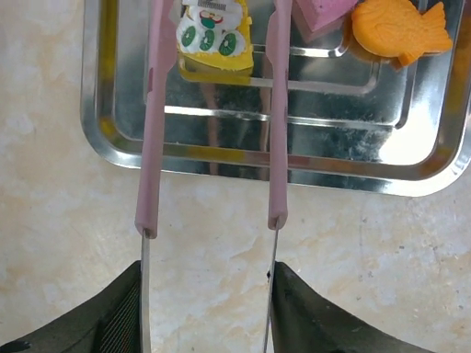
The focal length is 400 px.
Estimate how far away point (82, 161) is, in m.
0.291
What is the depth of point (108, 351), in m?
0.085
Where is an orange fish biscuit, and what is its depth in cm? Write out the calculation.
Location: (401, 34)
Endpoints: (353, 33), (447, 33)
Apparent size = 447 − 353 = 94 px
Real size ≈ 5.8 cm
Distance from the camera = focal length × real size / apparent size = 400 × 5.8 / 94 = 24.7 cm
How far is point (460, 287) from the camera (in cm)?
27.5
